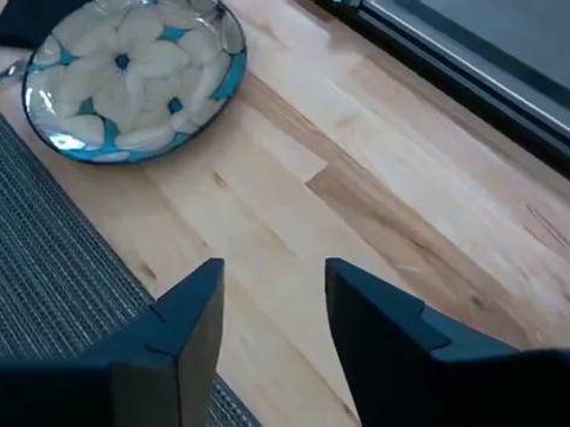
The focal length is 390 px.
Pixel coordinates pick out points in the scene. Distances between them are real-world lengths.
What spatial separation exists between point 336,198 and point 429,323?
25.0 centimetres

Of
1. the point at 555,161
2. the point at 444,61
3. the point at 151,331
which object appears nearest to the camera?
the point at 151,331

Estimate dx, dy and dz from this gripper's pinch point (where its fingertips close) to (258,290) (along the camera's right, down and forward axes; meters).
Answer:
(-0.021, 0.040, 0.182)

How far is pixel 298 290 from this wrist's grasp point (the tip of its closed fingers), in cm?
18.6

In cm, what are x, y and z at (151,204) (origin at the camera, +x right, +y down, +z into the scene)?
(-11.3, -0.7, 31.9)

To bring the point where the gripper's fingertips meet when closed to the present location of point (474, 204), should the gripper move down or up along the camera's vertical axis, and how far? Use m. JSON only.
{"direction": "up", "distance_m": 0.025}

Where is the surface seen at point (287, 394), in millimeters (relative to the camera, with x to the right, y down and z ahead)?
(2, 124, 265)

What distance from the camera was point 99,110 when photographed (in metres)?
0.34

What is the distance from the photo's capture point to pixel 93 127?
0.34 meters

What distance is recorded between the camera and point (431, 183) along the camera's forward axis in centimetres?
32.2

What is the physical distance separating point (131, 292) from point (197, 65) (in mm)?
218

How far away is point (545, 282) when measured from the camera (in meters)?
0.29

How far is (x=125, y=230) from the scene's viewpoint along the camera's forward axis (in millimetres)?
310

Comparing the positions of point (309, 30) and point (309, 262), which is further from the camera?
point (309, 30)

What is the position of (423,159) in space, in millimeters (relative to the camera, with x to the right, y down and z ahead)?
(113, -45, 330)

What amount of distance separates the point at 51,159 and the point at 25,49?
15.3cm

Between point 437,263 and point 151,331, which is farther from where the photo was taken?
point 437,263

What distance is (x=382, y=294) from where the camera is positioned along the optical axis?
83mm

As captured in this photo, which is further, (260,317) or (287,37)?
(287,37)

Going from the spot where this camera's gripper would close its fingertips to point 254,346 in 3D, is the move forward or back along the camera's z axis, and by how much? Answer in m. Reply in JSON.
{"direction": "forward", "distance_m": 0.167}

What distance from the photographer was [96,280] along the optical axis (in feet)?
0.97

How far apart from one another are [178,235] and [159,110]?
12.0 cm

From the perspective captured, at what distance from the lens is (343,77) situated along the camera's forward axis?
364 millimetres

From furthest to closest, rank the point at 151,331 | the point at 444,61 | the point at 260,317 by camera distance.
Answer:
the point at 444,61
the point at 260,317
the point at 151,331

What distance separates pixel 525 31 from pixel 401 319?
0.41 metres

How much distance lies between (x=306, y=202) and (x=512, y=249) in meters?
0.15

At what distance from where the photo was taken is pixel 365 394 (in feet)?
0.27
